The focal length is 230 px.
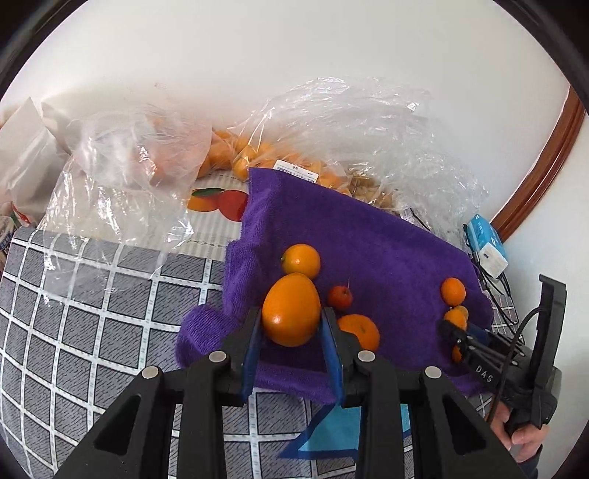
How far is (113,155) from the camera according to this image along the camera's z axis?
16.0 centimetres

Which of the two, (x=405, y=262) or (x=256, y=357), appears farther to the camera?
(x=405, y=262)

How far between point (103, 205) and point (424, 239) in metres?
0.389

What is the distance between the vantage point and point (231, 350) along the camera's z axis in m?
0.082

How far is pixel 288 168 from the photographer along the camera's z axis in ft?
0.885

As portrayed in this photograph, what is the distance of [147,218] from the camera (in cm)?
17.2

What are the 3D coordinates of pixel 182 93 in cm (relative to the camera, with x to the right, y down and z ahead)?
(-16.6, -24.9, 25.1)

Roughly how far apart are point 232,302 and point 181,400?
0.272ft

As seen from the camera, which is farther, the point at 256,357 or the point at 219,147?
the point at 219,147

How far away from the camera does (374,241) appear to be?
0.907 feet

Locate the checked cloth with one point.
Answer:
(92, 294)

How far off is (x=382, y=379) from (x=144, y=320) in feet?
0.537

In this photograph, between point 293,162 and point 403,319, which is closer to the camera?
point 403,319

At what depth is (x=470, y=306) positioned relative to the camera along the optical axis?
0.834ft

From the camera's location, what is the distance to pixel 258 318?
0.347ft

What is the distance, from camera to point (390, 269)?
10.09 inches

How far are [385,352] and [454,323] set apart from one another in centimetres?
9.8

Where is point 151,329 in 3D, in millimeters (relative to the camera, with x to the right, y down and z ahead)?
(-105, 56, 141)

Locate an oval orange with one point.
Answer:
(291, 309)
